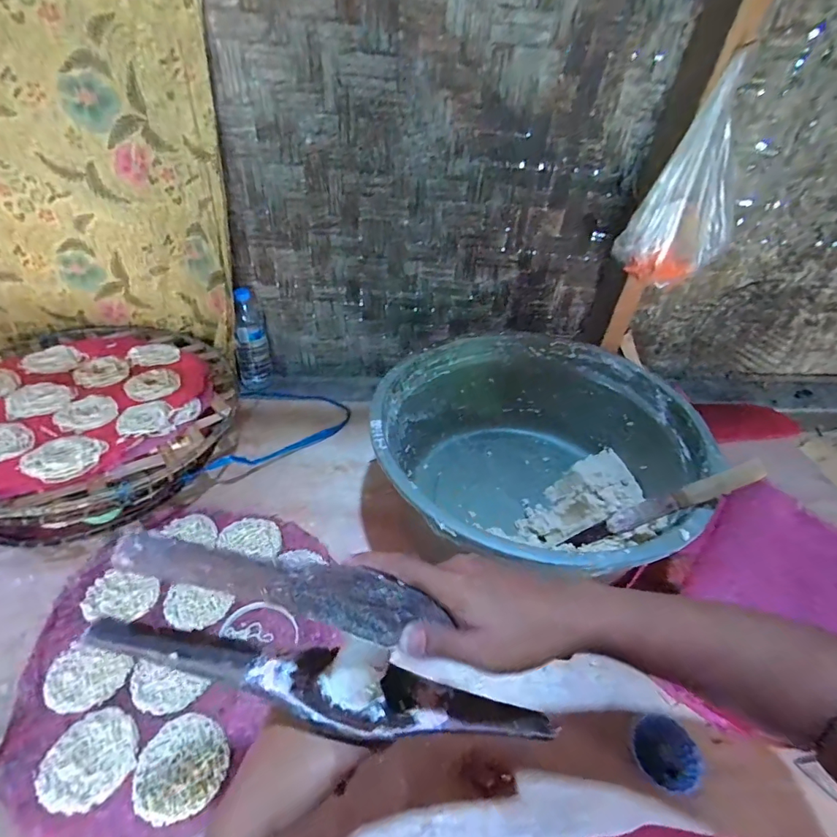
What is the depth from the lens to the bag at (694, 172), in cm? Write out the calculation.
Edges: (753, 47), (616, 261)
Actual size across the view ≈ 39.5 cm
Size in pixels = √((753 − 616)² + (261 − 47)²) = 254 px
Focal length ≈ 460 px
Depth = focal length × actual size / size in pixels = 460 × 39.5 / 254 = 71.5 cm
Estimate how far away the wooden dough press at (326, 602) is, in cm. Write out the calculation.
Edges: (115, 567), (545, 715)
Actual size across the view ≈ 30.3 cm
Size in pixels = √((545 − 115)² + (715 − 567)²) = 455 px
Depth = focal length × actual size / size in pixels = 460 × 30.3 / 455 = 30.6 cm
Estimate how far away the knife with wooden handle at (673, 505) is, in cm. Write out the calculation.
Edges: (564, 544), (761, 469)
Actual size across the view ≈ 22.8 cm
Size in pixels = √((761 − 564)² + (544 − 469)²) = 211 px
Depth = focal length × actual size / size in pixels = 460 × 22.8 / 211 = 49.7 cm
